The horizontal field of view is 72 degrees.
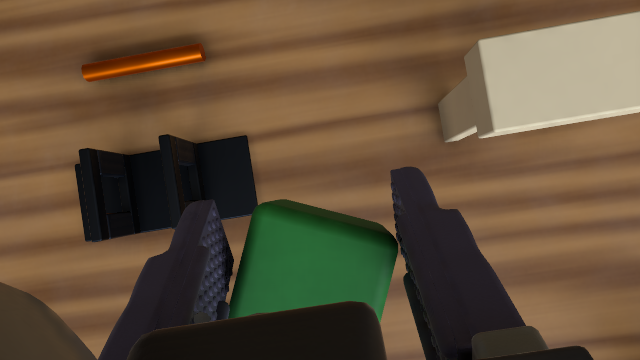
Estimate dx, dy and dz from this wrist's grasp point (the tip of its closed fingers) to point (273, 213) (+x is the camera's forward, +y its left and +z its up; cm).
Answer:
(-1.5, 1.1, 0.2)

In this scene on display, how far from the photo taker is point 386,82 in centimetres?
43.3

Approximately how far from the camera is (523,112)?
0.895 ft

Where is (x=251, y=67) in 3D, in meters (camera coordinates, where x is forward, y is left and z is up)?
(0.442, 0.069, 0.113)

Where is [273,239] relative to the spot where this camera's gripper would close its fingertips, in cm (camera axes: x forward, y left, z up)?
(-1.6, 1.1, -0.6)

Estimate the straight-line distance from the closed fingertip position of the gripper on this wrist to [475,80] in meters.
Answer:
0.190

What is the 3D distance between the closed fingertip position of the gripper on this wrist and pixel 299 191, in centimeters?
27.8

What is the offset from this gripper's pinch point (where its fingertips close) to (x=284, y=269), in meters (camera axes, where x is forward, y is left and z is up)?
(-0.016, 0.007, -0.015)

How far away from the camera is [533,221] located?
0.421 meters

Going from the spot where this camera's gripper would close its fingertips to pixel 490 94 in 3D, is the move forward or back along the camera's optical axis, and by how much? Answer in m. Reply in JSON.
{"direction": "forward", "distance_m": 0.117}

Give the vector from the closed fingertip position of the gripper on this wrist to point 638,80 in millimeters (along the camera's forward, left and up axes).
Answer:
(112, -199, 74)

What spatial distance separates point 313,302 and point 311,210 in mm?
33

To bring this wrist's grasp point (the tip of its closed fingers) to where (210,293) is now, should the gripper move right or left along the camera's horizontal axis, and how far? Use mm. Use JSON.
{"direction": "left", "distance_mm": 29}

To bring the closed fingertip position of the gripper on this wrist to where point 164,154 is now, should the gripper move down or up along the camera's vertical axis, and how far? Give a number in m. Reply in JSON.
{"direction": "up", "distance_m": 0.035}

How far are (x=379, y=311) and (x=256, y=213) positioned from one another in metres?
0.051

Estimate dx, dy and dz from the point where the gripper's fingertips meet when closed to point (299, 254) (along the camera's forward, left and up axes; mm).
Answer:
(-16, 2, -11)

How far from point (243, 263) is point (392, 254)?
4.8 centimetres

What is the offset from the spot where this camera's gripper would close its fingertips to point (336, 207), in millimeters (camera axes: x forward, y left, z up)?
(275, -20, -14)

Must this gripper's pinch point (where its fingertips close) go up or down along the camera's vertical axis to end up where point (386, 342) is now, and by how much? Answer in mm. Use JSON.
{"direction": "down", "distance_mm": 144}

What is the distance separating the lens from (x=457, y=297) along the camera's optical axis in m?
0.093
